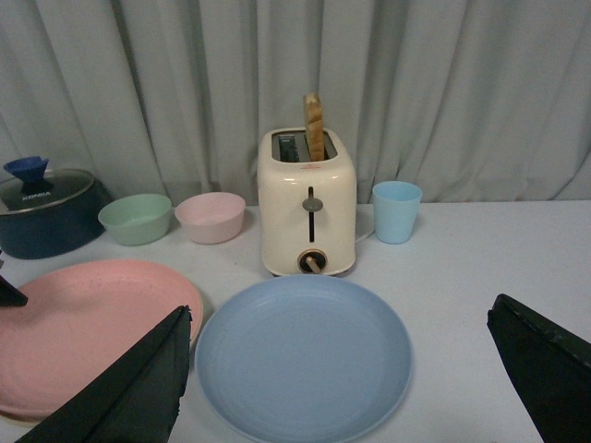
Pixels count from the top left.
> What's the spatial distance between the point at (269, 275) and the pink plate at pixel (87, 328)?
Looks like 24.2 cm.
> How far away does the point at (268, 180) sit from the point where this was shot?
About 45.7 cm.
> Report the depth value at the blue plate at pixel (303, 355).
Roughly 40.8 cm from the viewpoint.
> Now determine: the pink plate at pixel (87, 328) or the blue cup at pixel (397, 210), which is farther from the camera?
Looks like the blue cup.
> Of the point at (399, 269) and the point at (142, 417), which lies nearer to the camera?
the point at (142, 417)
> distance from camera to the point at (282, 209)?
About 45.9 cm.
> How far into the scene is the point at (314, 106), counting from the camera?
About 48.2 cm from the camera.
